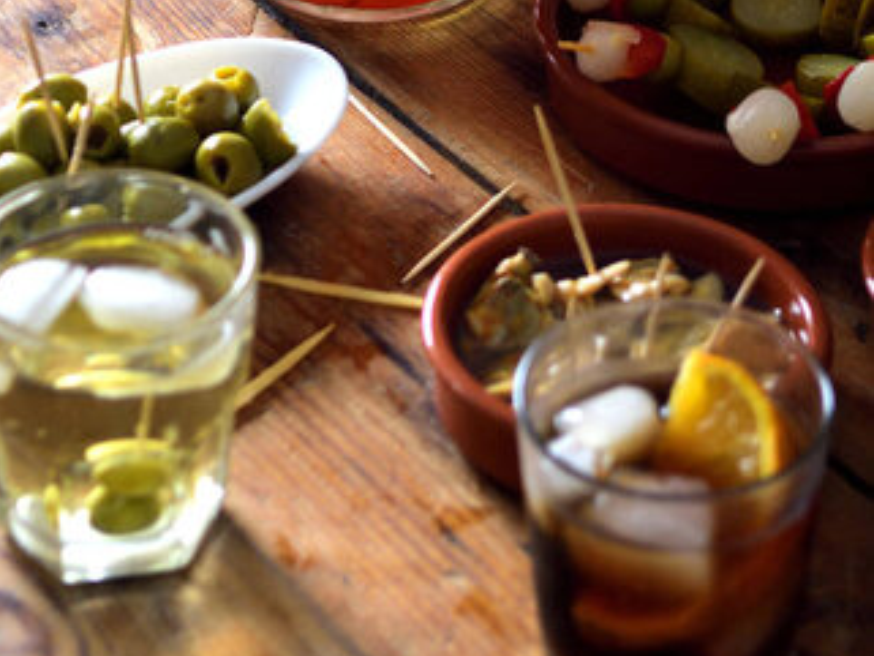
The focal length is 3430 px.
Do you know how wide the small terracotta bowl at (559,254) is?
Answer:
9.7 centimetres
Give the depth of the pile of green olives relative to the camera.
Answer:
97.6 centimetres
